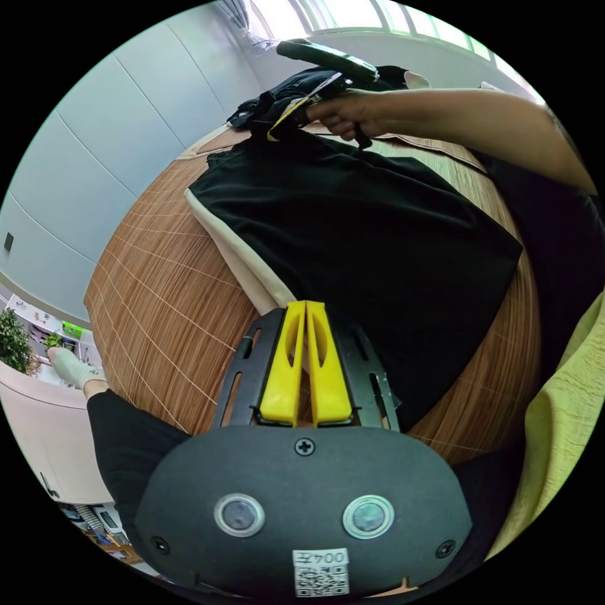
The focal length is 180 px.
- Which is the far one, the spot at (175, 359) or the spot at (220, 209)?
- The spot at (220, 209)
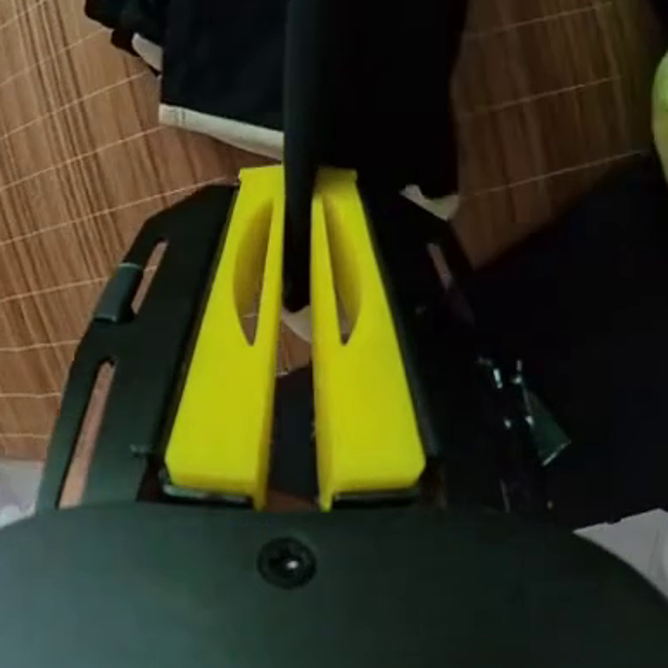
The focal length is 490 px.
- Which is the far one, the spot at (25, 130) or the spot at (648, 285)?
- The spot at (25, 130)
